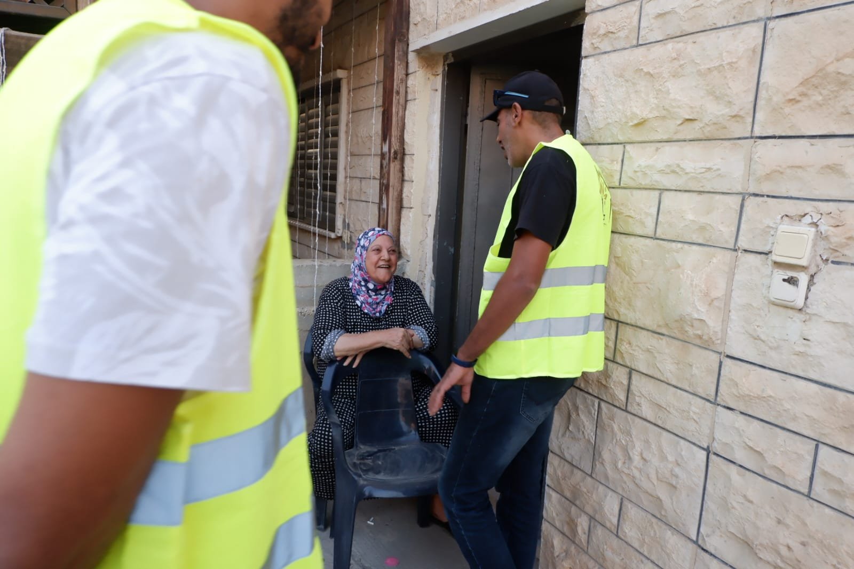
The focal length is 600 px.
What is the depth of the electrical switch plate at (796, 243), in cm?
158.9
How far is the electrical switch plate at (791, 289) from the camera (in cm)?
161.6
